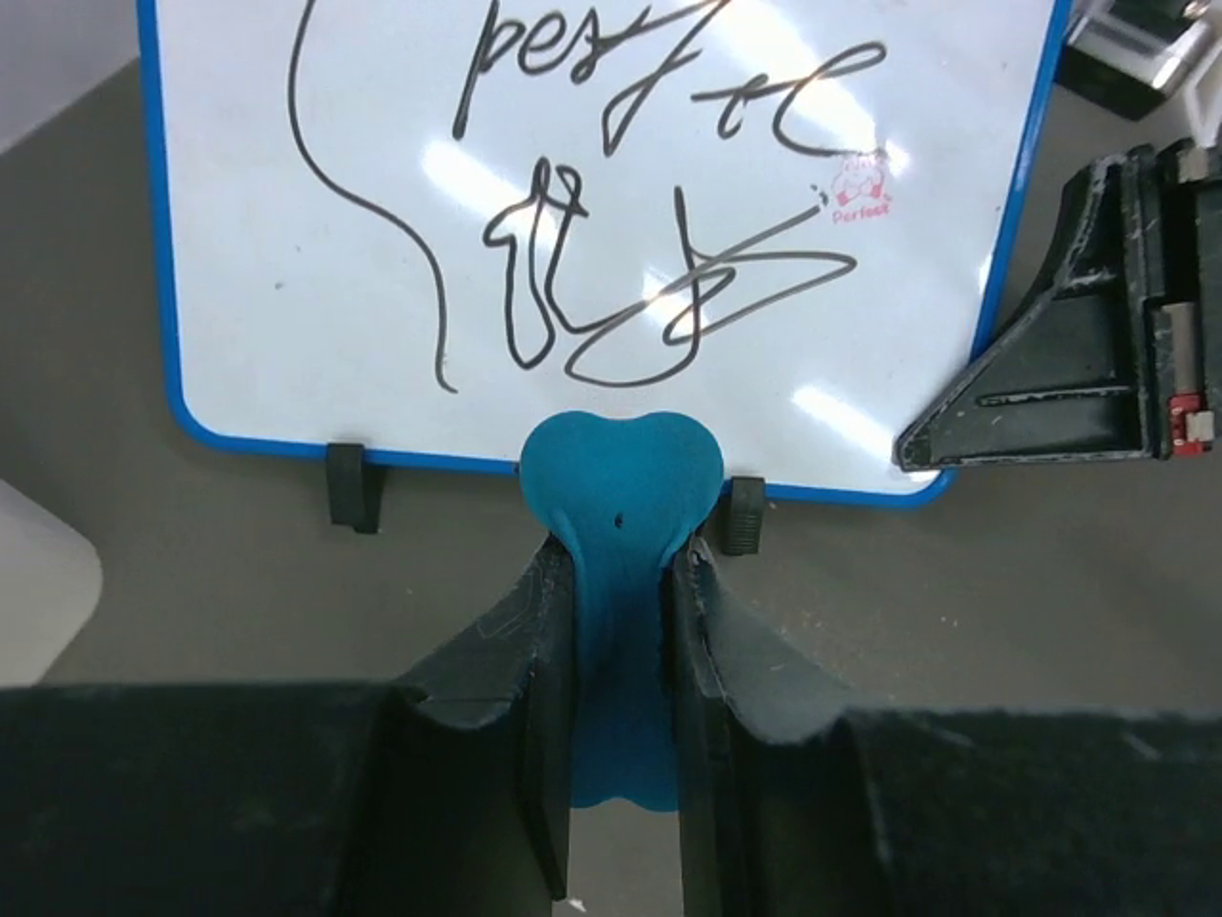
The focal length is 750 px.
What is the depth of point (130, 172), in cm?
33.7
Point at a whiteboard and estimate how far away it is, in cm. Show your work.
Position in the image: (451, 224)
Edges: (159, 251), (1007, 251)
Size in the image = 1007 - 159 = 848 px
True size ≈ 30.5 cm
Distance from the camera = focal length · true size / size in the image = 750 · 30.5 / 848 = 27.0 cm
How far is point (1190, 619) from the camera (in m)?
0.314
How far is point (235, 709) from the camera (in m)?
0.040
